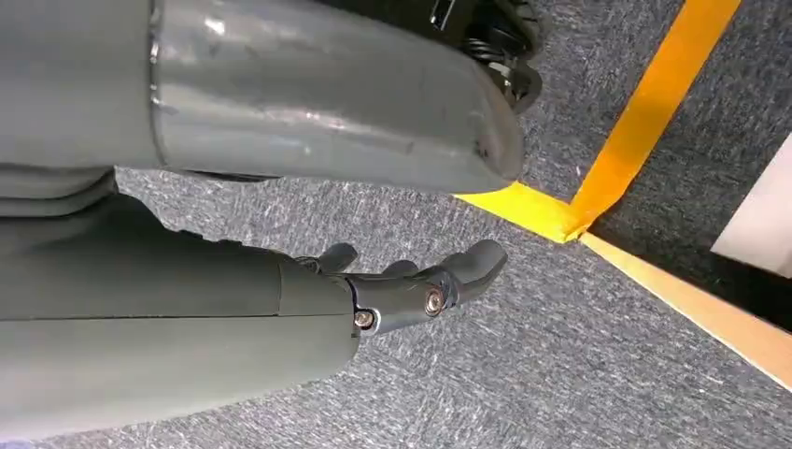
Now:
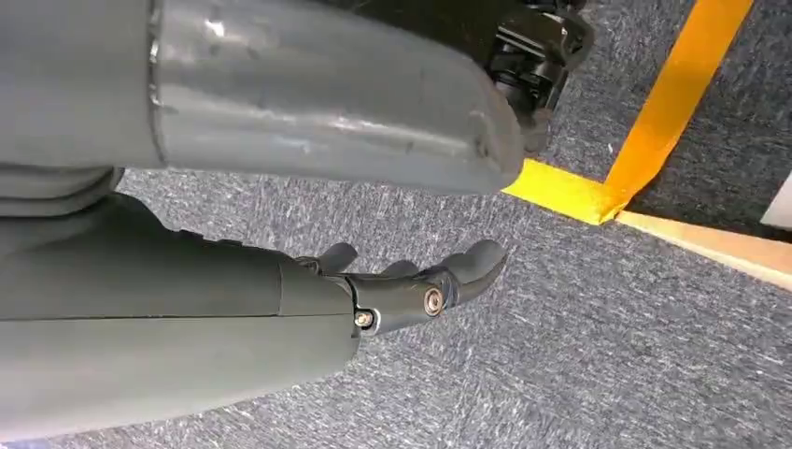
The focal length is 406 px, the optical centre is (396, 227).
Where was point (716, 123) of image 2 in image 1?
[677, 155]
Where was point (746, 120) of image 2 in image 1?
[703, 153]
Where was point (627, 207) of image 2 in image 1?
[590, 228]
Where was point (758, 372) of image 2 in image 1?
[701, 391]
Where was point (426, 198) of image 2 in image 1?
[401, 207]
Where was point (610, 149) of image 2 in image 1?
[578, 171]
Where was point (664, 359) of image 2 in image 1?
[616, 375]
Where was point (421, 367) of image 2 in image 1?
[388, 370]
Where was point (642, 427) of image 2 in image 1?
[592, 437]
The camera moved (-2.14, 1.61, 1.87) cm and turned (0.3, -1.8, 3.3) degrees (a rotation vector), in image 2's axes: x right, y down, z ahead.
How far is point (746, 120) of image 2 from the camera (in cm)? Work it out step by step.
Same point in image 1: (703, 153)
Lens distortion: small
Corrected for the turn = (703, 153) rotated by (-0.3, 1.8, -3.3) degrees = (718, 135)
Shift in x = 718 - 746 = -28 px
Pixels from centre = 718 - 396 = 322 px
Depth = (focal length * move right - pixels from centre * move ahead) / shift = (406 * (-2.14) - 322 * 1.87) / (-28) = (-868.84 - 602.14) / (-28) = -1470.98 / (-28) = 52.5 cm
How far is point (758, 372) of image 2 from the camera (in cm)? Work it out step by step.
Same point in image 1: (701, 391)
Lens distortion: small
Corrected for the turn = (701, 391) rotated by (-0.3, 1.8, -3.3) degrees = (731, 379)
Shift in x = 731 - 758 = -27 px
Pixels from centre = 731 - 396 = 335 px
Depth = (focal length * move right - pixels from centre * move ahead) / shift = (406 * (-2.14) - 335 * 1.87) / (-27) = (-868.84 - 626.45) / (-27) = -1495.29 / (-27) = 55.4 cm
